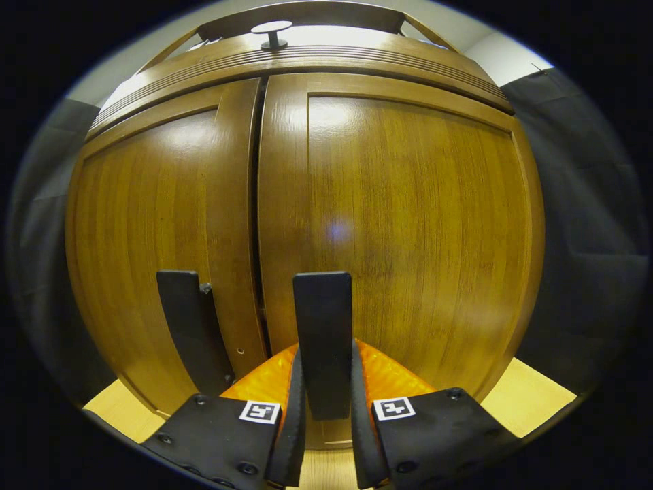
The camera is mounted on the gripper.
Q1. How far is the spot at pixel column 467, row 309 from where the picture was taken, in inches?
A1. 6.1 inches

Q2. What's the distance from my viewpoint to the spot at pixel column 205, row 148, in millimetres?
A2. 126 millimetres

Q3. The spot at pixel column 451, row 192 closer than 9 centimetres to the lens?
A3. no

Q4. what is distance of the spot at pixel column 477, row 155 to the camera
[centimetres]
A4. 14.2 centimetres

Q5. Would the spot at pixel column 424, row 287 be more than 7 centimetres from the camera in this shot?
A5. yes

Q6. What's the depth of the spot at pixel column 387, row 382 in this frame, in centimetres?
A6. 8.0 centimetres

